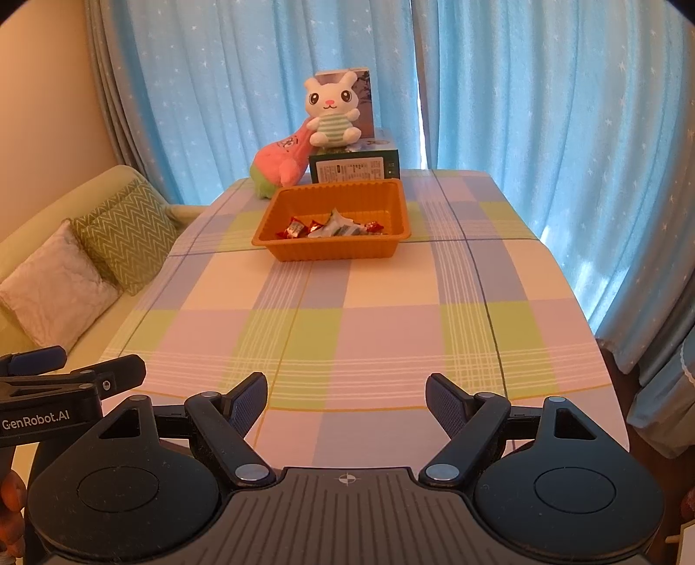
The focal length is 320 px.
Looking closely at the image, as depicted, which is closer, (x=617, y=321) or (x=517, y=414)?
(x=517, y=414)

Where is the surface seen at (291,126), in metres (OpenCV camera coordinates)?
(-0.193, -0.611, 1.016)

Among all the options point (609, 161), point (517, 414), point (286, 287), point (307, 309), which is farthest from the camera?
point (609, 161)

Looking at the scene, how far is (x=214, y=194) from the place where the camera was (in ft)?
4.53

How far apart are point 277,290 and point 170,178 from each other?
1.29m

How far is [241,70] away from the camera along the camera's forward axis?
87.6 cm

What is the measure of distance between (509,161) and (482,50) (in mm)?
358

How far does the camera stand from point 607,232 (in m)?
0.79

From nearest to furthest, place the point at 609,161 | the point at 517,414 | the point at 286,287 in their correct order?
the point at 517,414
the point at 286,287
the point at 609,161

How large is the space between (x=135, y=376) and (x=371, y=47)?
39.77 inches

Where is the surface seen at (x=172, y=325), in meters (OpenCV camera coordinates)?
(-0.295, 0.043, 0.495)

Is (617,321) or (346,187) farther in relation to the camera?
(617,321)

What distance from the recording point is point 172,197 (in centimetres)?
145.2

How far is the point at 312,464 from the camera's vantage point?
314mm

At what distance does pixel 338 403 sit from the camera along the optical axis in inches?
14.54

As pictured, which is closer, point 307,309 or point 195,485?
point 195,485

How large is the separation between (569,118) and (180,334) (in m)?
1.09

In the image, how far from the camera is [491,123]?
0.79 m

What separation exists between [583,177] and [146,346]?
1.21 m

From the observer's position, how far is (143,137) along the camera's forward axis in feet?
3.98

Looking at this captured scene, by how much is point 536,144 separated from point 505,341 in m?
0.72

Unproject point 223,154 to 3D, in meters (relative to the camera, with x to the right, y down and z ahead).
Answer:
(-0.516, -0.611, 1.199)

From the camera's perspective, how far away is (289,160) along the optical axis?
2.475ft
